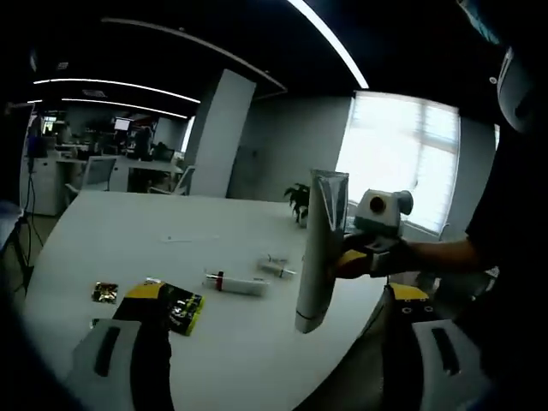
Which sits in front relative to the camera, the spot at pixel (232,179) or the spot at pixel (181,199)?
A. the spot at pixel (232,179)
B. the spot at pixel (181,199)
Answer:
B
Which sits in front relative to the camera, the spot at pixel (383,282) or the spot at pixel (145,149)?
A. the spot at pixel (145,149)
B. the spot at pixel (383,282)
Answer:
B
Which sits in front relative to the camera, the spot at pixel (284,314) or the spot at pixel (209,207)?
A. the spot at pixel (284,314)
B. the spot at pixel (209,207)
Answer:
A
